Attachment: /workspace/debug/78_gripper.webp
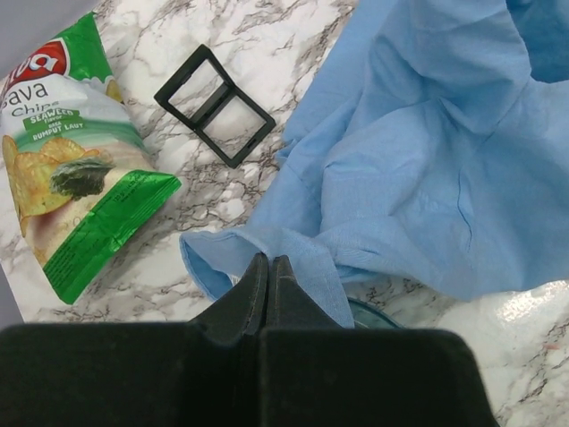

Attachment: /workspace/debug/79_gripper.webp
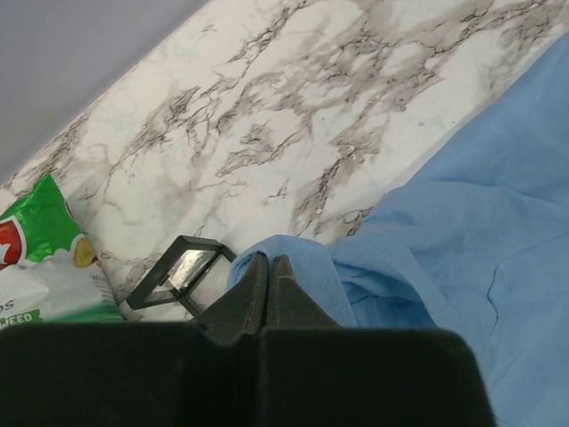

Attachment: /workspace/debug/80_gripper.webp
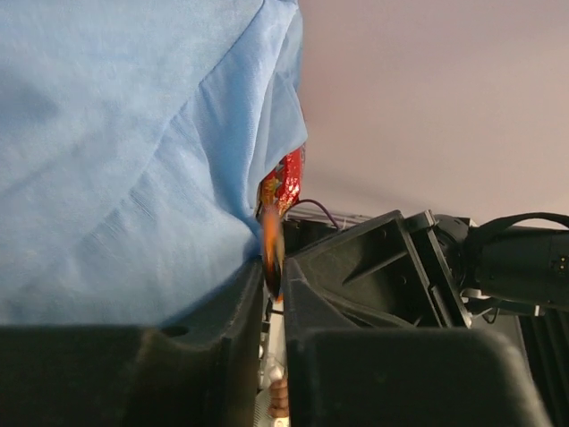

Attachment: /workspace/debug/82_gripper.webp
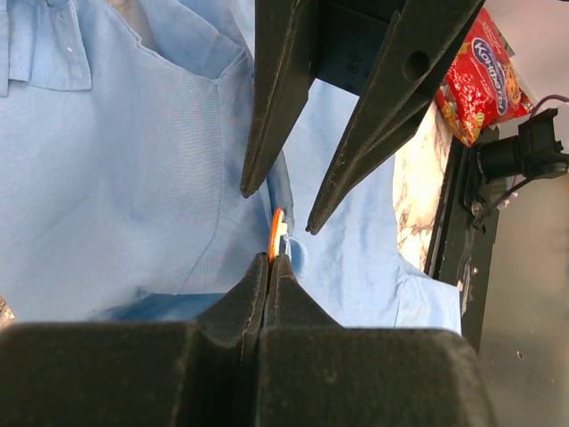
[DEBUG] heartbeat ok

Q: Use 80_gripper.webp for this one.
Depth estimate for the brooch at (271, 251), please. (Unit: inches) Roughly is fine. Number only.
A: 6
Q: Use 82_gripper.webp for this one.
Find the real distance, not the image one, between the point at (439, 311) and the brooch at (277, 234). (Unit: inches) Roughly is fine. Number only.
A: 15
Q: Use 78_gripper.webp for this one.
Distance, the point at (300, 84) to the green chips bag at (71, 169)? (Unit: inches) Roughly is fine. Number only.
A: 9
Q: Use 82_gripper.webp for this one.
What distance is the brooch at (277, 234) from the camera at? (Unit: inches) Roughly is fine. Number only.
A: 6
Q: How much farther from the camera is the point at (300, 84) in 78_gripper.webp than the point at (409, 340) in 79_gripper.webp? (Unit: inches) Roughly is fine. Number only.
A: 14
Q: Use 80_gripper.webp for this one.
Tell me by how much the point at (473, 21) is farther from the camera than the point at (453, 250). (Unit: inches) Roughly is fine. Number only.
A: 13
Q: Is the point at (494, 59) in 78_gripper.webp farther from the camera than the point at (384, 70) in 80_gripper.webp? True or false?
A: false
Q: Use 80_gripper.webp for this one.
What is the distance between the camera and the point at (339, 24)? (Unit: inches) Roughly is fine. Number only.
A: 25
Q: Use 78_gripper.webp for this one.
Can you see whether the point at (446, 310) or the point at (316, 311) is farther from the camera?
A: point at (446, 310)
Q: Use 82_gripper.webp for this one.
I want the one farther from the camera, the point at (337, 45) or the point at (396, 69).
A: point at (337, 45)
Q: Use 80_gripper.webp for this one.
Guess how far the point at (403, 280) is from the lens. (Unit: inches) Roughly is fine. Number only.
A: 8
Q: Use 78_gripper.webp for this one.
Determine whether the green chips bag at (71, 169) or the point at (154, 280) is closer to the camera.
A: green chips bag at (71, 169)
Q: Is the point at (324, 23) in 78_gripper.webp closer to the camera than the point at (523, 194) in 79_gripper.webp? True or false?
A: false
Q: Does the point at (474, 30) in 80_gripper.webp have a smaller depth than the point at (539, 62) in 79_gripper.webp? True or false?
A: false
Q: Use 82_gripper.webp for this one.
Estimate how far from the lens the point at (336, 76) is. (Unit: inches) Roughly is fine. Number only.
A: 7
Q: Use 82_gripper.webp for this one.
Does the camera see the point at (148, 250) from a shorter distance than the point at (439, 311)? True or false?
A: true
